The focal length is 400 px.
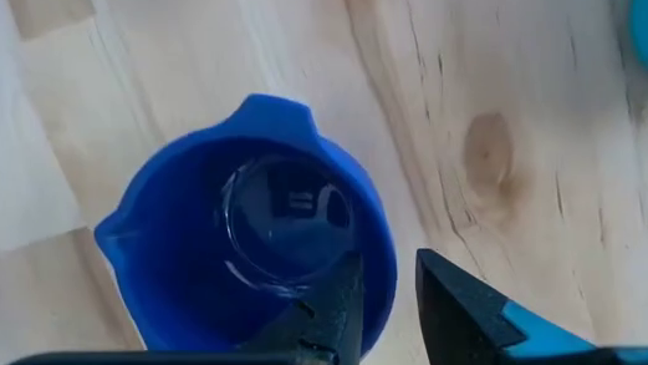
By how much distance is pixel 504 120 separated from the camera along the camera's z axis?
0.434ft

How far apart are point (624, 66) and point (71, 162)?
200mm

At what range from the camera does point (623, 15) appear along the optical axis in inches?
4.75

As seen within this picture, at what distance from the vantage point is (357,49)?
13.6 cm

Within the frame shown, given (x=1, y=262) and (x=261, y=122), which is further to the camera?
(x=1, y=262)

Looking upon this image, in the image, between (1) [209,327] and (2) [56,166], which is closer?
(1) [209,327]

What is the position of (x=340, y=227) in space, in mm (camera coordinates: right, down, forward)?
(6, 16, 140)

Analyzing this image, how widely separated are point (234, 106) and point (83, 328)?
0.116 m

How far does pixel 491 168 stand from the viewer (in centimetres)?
13.6

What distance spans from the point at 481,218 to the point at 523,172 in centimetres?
2.1

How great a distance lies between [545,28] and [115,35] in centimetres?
14.7

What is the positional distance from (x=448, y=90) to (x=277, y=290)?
92mm

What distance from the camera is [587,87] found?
0.414 ft

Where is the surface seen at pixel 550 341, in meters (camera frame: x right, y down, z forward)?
(0.034, 0.024, 0.057)

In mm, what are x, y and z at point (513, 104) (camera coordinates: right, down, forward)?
(63, -26, 131)

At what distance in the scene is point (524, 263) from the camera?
5.50 inches

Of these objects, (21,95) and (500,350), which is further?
(21,95)

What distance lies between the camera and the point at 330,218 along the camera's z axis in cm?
14.0

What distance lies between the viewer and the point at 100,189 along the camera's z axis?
0.162 m

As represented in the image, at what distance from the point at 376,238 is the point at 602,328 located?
106mm

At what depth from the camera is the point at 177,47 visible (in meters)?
0.147

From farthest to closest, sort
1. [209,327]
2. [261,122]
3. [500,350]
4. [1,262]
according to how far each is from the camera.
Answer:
[1,262] → [209,327] → [261,122] → [500,350]

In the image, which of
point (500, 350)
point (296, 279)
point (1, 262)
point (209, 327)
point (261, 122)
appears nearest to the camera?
point (500, 350)
